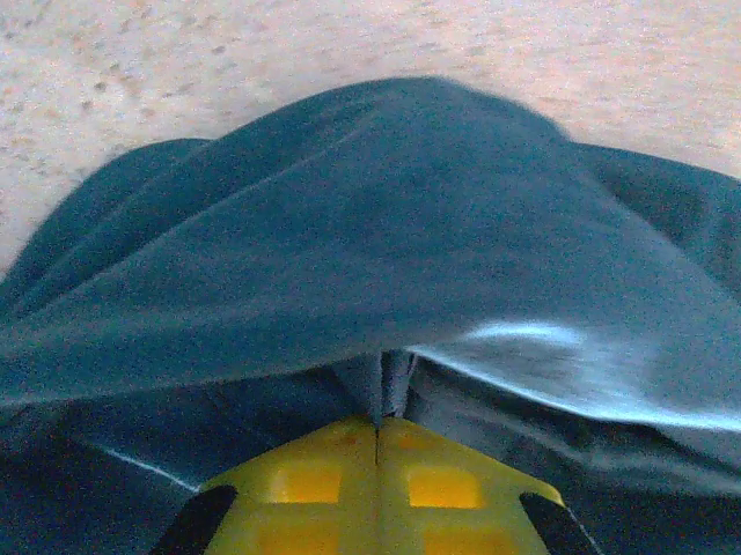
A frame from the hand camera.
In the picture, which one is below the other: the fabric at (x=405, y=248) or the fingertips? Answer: the fingertips
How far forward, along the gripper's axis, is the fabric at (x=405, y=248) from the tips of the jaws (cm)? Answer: 5.5
